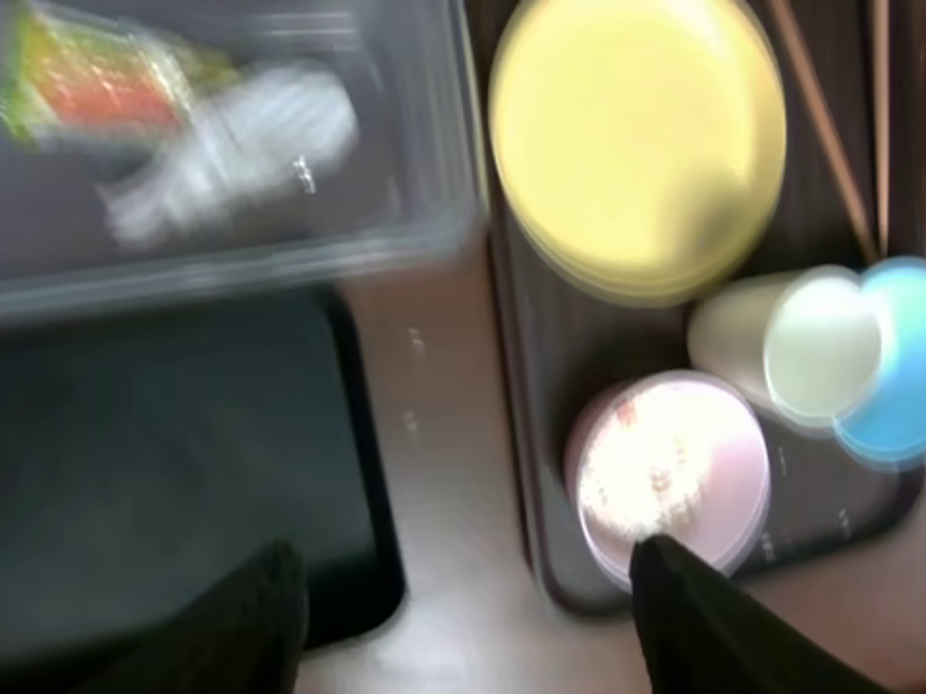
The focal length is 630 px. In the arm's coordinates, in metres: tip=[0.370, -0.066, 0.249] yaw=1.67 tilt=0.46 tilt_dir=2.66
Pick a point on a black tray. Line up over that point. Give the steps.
Black tray: at (81, 459)
Where the gripper would land: (336, 377)
Gap right in the picture ~ -0.127 m
Gap up in the picture ~ -0.040 m
Picture right, in the arm's axes = (cos(yaw), sin(yaw)) = (cos(1.67), sin(1.67)) = (-0.099, 0.995)
Picture up, in the arm's axes = (-sin(yaw), cos(yaw)) = (-0.995, -0.099)
Move = gap right * picture right + gap up * picture up = -0.127 * (-0.099, 0.995) + (-0.040) * (-0.995, -0.099) = (0.052, -0.122) m
New position = tip + move = (0.370, -0.066) + (0.052, -0.122) = (0.422, -0.188) m
Length of the move = sqrt(0.052**2 + (-0.122)**2) = 0.133 m
Lined up already (within 0.02 m)? 0.133 >= 0.02, so no
